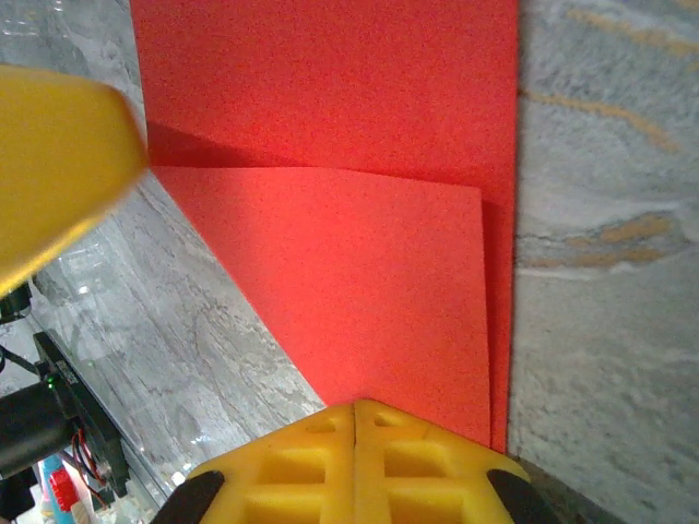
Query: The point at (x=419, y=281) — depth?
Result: 6.9 cm
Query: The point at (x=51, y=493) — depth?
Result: 70.0 cm
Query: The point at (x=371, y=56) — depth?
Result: 6.4 cm
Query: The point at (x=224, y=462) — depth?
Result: 6.7 cm
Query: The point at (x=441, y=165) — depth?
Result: 6.1 cm
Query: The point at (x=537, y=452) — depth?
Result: 6.6 cm
